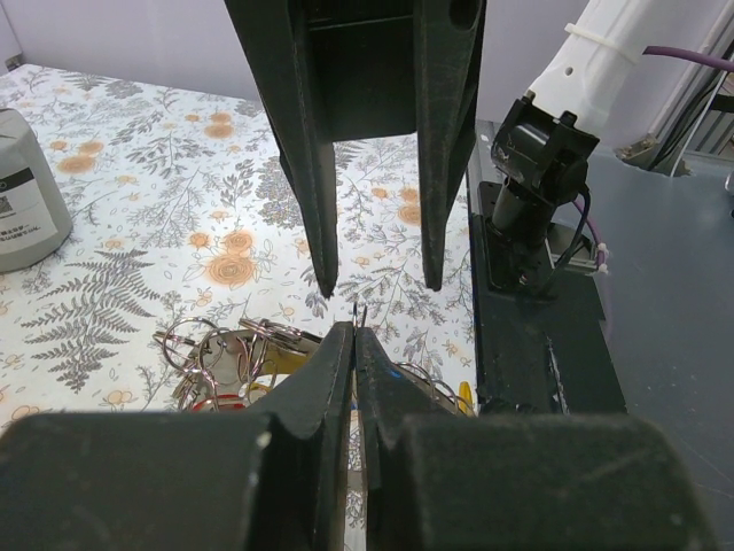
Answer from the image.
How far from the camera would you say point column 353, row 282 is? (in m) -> Approximately 0.436 m
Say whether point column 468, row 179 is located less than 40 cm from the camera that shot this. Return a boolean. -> False
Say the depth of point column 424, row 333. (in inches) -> Approximately 15.8 in
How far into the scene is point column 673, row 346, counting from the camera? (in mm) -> Approximately 422 mm
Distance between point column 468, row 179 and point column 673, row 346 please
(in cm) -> Approximately 30.7 cm
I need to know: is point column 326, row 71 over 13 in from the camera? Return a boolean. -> False
